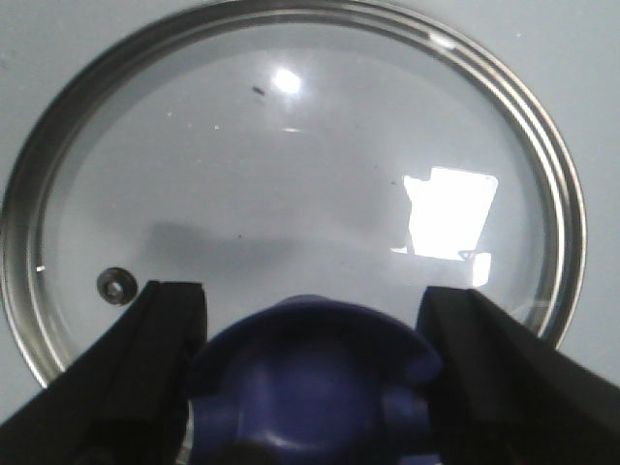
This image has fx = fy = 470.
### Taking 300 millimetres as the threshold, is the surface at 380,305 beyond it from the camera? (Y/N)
N

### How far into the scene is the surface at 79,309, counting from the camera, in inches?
6.0 inches

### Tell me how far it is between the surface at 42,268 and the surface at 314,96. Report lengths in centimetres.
9.8 centimetres

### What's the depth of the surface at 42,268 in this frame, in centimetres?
14.6 centimetres

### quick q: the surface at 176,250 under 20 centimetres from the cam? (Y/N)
Y

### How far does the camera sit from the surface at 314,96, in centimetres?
13.4 centimetres

